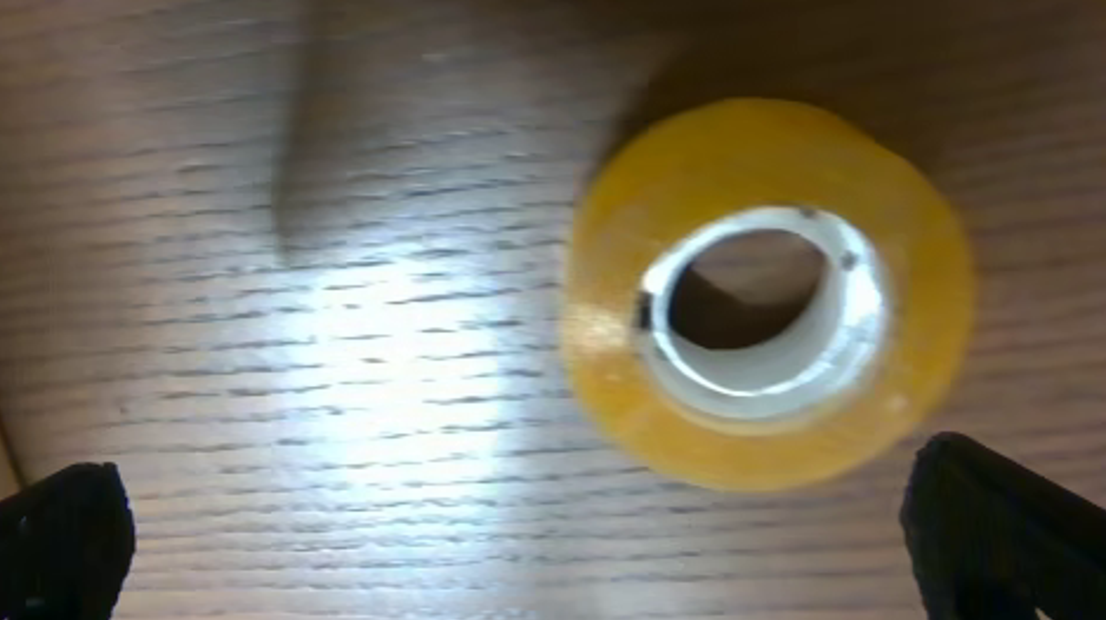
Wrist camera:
> What does the tape roll measure across in cm?
5.4
> Depth reading at the tape roll in cm?
11.3
